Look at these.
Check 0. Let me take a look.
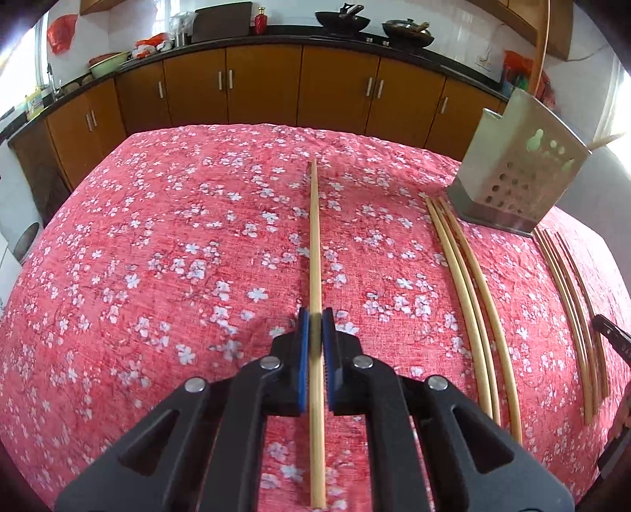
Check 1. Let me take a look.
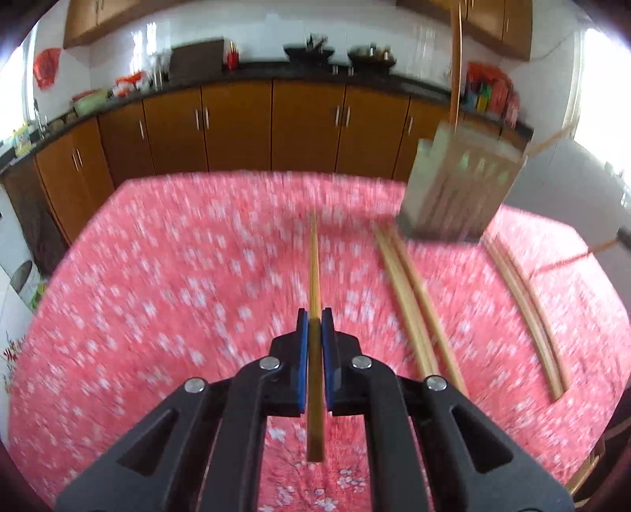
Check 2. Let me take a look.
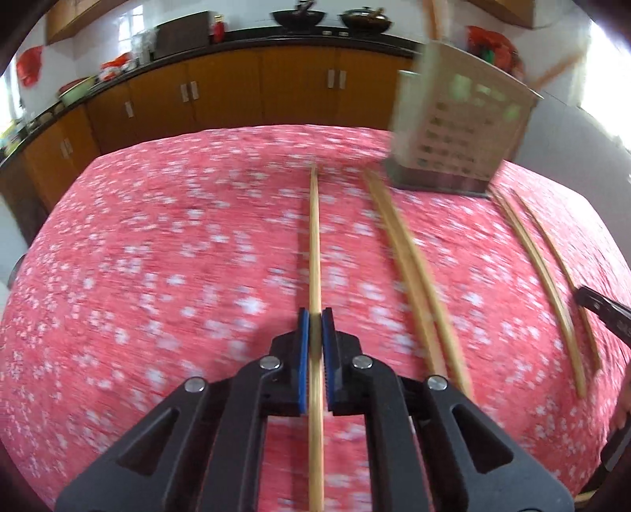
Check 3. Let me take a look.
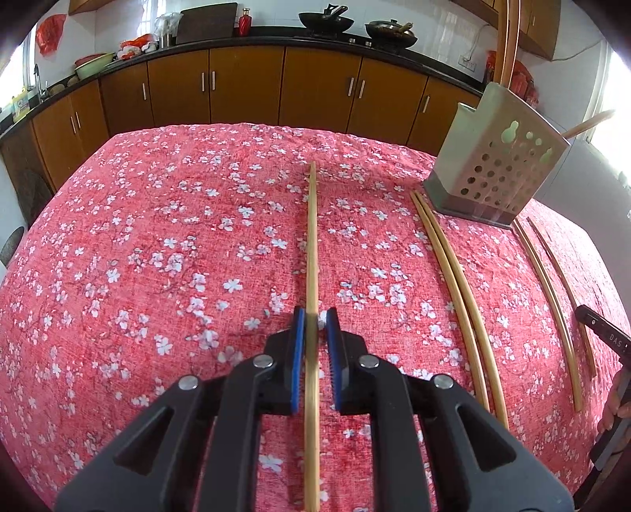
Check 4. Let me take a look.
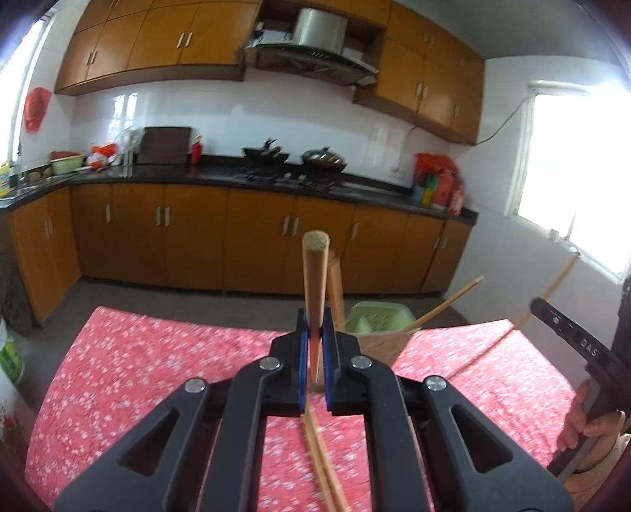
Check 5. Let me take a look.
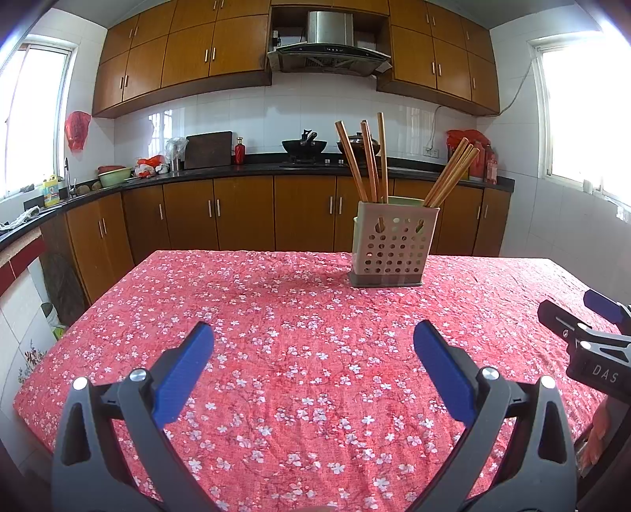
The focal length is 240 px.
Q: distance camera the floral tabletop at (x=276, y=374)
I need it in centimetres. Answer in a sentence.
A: The photo places the floral tabletop at (x=276, y=374) at a depth of 22.7 centimetres.
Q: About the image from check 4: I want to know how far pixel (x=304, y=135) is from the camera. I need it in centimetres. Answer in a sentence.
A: The camera is separated from pixel (x=304, y=135) by 171.0 centimetres.
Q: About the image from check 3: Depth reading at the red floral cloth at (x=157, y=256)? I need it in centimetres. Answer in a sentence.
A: The photo places the red floral cloth at (x=157, y=256) at a depth of 13.9 centimetres.
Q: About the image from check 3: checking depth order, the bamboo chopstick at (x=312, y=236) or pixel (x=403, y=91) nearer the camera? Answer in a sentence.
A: Comparing the bamboo chopstick at (x=312, y=236) and pixel (x=403, y=91), the smaller distance from the camera belongs to the bamboo chopstick at (x=312, y=236).
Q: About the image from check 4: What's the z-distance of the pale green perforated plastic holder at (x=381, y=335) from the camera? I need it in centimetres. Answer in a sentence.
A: The range from the camera to the pale green perforated plastic holder at (x=381, y=335) is 30.2 centimetres.
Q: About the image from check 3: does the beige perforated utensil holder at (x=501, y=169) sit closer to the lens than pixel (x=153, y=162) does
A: Yes
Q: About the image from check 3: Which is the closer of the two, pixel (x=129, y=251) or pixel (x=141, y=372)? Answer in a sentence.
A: Between pixel (x=129, y=251) and pixel (x=141, y=372), the lens is nearest to pixel (x=141, y=372).
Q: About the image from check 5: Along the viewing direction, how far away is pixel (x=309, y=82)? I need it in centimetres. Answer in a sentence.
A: The range from the camera to pixel (x=309, y=82) is 162.1 centimetres.
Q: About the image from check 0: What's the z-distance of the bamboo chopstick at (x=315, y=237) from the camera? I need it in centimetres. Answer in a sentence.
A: In camera coordinates, the bamboo chopstick at (x=315, y=237) has a depth of 16.3 centimetres.
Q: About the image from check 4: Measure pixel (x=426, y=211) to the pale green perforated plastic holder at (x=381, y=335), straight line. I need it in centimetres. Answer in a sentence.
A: The straight-line distance between pixel (x=426, y=211) and the pale green perforated plastic holder at (x=381, y=335) is 155.5 centimetres.
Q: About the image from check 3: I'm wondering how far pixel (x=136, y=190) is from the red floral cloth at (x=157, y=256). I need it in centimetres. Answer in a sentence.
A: The red floral cloth at (x=157, y=256) and pixel (x=136, y=190) sit about 9.9 centimetres from each other.
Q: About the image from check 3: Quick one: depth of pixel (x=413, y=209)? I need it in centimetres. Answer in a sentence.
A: Pixel (x=413, y=209) appears at a camera distance of 21.2 centimetres.
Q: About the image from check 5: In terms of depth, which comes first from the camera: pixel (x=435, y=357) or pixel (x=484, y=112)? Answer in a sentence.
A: Of pixel (x=484, y=112) and pixel (x=435, y=357), the one nearer the lens is pixel (x=435, y=357).
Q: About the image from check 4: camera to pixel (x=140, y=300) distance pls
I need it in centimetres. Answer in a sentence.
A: The camera is separated from pixel (x=140, y=300) by 124.4 centimetres.
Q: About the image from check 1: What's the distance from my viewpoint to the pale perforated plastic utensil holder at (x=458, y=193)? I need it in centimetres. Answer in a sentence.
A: The pale perforated plastic utensil holder at (x=458, y=193) has a depth from the camera of 22.9 centimetres.
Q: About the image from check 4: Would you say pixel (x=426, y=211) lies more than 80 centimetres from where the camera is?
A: Yes
